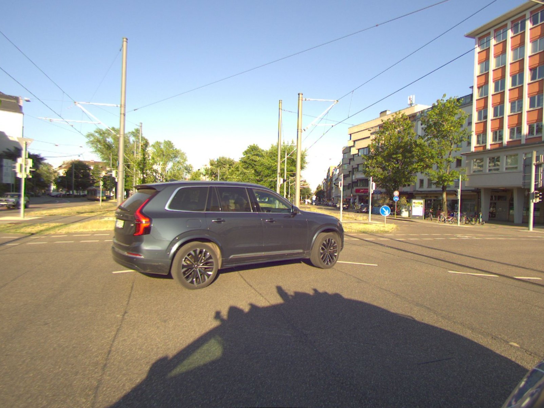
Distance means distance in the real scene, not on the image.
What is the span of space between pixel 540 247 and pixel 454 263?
596 centimetres

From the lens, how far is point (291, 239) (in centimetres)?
656

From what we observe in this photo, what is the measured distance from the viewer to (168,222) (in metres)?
5.22

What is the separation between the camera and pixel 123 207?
526cm

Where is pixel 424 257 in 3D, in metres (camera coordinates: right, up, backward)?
(4.09, -1.39, -9.07)

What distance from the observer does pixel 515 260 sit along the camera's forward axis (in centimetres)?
906

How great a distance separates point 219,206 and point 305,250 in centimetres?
203

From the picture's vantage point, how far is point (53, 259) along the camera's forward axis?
7.69 m

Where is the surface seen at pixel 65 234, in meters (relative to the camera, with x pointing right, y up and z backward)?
(-7.62, -1.08, -12.48)

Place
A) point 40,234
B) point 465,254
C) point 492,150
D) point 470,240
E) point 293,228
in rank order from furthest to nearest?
1. point 492,150
2. point 470,240
3. point 40,234
4. point 465,254
5. point 293,228

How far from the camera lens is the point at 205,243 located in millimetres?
5820

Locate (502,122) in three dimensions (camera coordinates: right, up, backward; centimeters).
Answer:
(2619, 890, -3830)

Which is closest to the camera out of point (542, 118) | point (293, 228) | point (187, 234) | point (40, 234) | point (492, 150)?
point (187, 234)

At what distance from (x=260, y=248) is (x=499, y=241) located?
463 inches

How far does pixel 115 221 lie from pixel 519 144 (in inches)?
1656

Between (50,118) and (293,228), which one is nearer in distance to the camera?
(293,228)

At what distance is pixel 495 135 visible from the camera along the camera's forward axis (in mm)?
39439

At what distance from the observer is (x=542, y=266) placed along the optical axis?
8333mm

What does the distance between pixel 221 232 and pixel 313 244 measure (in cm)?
220

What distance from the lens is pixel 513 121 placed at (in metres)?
37.1

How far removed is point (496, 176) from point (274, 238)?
4109cm

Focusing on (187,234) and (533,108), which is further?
(533,108)

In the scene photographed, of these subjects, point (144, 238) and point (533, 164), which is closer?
point (144, 238)
